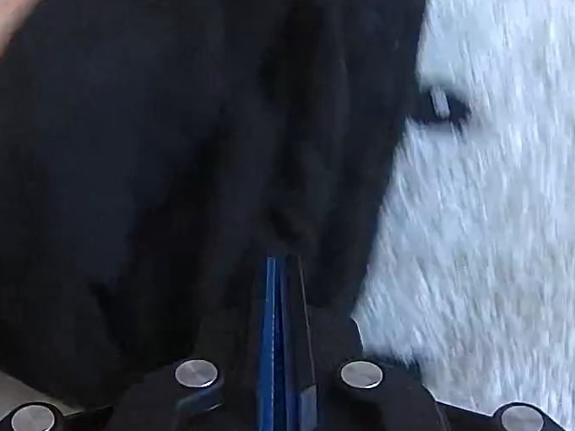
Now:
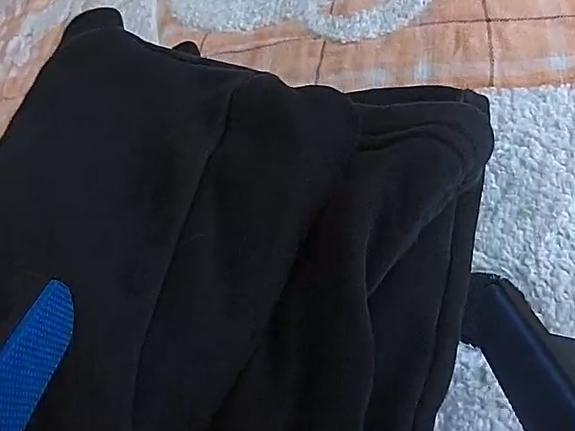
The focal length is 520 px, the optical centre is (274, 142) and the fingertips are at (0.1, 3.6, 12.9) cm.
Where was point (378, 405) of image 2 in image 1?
[358, 140]
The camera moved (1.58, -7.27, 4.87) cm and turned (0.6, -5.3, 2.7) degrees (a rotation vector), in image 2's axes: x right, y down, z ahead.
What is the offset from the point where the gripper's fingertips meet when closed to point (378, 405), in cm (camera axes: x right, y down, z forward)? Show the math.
Match in image 1: (358, 140)
Lens distortion: too large to triangulate
Depth: about 12.5 cm
Right of the camera: about 2.8 cm
Down from the camera: about 7.1 cm
From the fingertips = (right, down, depth) - fingertips = (2.8, 7.1, 12.5) - (0.1, 3.6, 12.9) = (2.7, 3.5, -0.4) cm
Between the fingers? no
